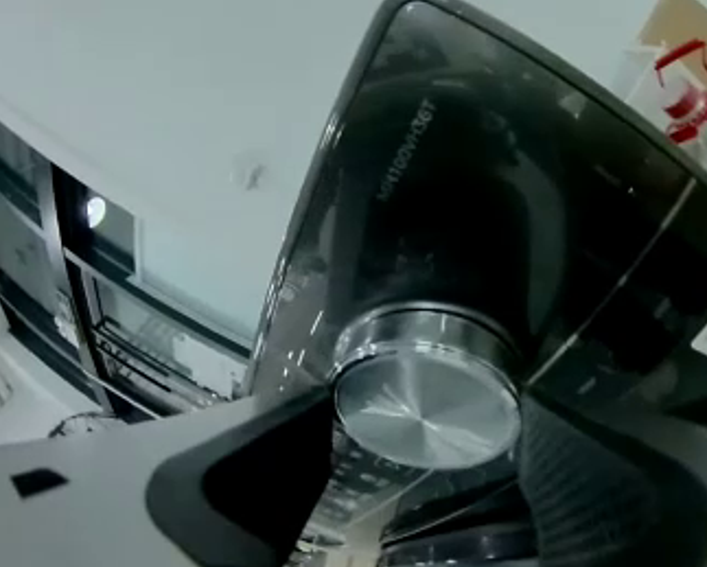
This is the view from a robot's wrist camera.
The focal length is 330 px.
Q: Camera distance of the point at (x=184, y=180)?
A: 1.021 m
Q: Camera distance of the round silver dial at (x=423, y=410)?
A: 0.094 m
Q: Camera distance of the point at (x=132, y=95)?
A: 0.882 m
